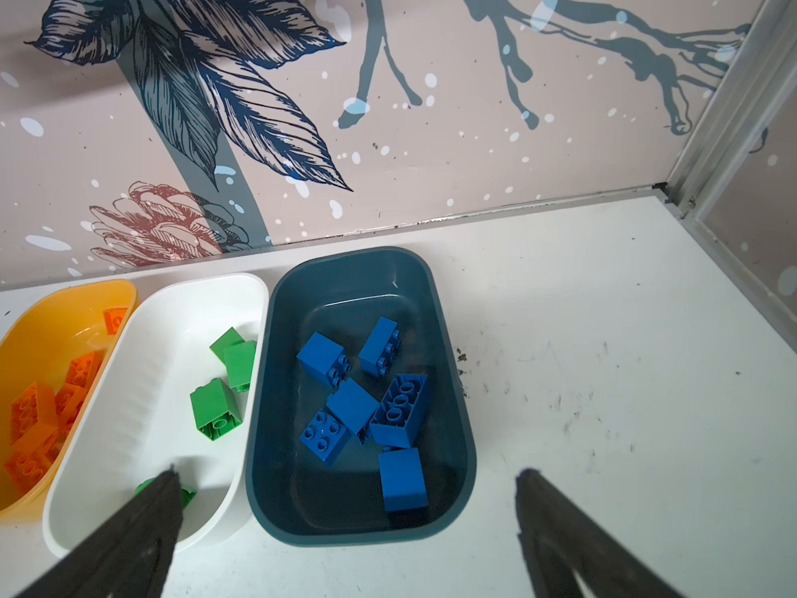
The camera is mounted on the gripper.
1. If the blue brick at (402, 472) slid a bit rightward in the camera's view, would the room between it and the gripper become larger or smaller?
Larger.
2. Which way, right or left in the image, would the blue brick at (402, 472) be shoved if the green lego at (212, 399) were pushed straight into it?
Right.
3. If the green lego at (212, 399) had to be moved to sit on the centre marker, should it go left or right?
Right.
